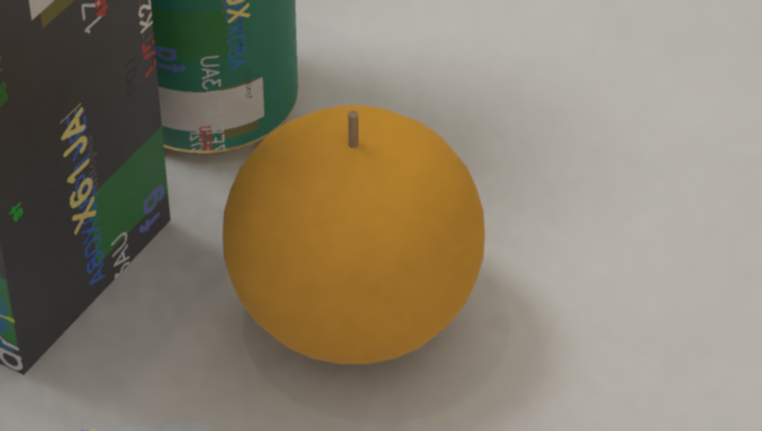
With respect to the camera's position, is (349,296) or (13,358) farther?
(13,358)

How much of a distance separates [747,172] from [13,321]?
21.3 cm

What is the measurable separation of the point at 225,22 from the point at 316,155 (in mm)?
70

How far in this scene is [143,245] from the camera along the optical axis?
0.56 meters

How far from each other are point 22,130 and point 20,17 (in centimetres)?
3.1

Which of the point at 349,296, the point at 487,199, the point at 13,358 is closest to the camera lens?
the point at 349,296

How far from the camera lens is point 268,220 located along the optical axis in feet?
1.63

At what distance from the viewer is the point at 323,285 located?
1.618 feet

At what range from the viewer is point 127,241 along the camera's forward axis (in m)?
0.55

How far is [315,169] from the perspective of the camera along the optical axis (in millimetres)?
498

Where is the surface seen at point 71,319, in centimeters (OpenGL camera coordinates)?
(-8.2, -2.7, -54.0)

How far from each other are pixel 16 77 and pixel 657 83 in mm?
218

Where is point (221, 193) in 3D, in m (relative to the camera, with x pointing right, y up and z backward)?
(-0.045, 0.006, -0.579)

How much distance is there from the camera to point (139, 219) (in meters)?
0.55

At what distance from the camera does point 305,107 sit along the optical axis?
60.6cm

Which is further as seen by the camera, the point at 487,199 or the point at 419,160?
the point at 487,199

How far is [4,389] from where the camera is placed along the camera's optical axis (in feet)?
1.73

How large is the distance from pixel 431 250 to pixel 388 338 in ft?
0.08

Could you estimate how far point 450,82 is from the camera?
61.4 cm

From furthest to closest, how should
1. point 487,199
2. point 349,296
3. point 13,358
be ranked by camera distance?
point 487,199 → point 13,358 → point 349,296

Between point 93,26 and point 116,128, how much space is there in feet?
0.12

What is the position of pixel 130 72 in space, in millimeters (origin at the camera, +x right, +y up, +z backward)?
(-64, 36, -520)
